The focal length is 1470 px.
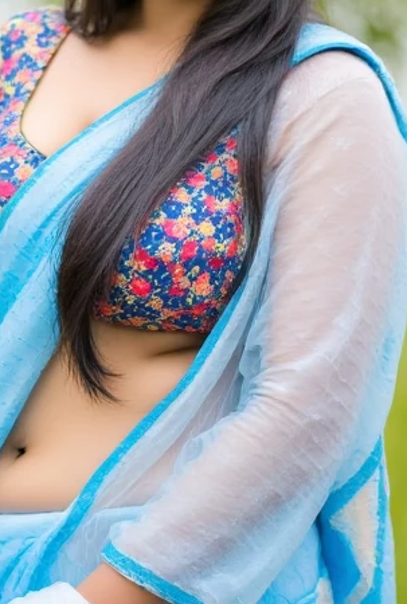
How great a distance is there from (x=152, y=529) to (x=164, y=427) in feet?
0.48

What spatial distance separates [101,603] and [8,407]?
12.6 inches

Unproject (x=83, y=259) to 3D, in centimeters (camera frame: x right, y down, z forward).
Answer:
(-15, -5, 190)

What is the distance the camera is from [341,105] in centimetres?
188

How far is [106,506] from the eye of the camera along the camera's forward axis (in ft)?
6.43

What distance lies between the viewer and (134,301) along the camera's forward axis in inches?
76.2

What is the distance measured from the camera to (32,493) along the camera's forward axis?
205cm

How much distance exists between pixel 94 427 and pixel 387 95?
1.96 feet

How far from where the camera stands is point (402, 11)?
231 inches

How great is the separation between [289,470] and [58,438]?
13.9 inches

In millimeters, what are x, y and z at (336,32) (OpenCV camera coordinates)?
(182, -366, 1990)

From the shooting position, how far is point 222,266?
6.32 feet

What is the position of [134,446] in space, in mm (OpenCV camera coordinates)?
(-90, 188, 1953)

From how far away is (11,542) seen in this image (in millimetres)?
2022

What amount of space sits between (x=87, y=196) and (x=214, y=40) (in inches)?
11.5

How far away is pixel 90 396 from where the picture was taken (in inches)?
79.5

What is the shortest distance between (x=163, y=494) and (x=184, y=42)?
0.66 meters

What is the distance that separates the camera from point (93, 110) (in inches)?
82.5
